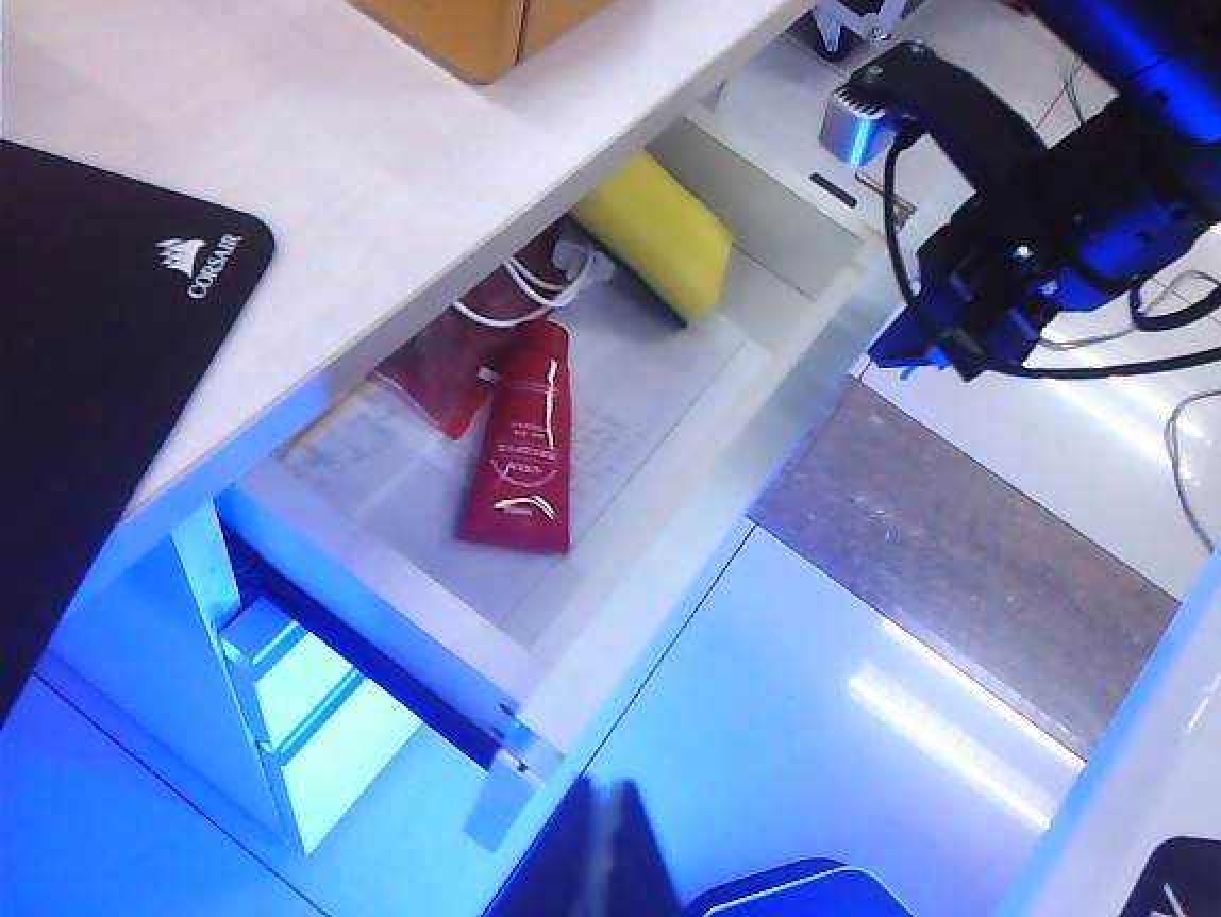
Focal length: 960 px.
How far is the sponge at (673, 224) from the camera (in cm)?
56.8
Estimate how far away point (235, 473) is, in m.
0.31
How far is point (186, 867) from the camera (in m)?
0.89
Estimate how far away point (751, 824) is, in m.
1.04
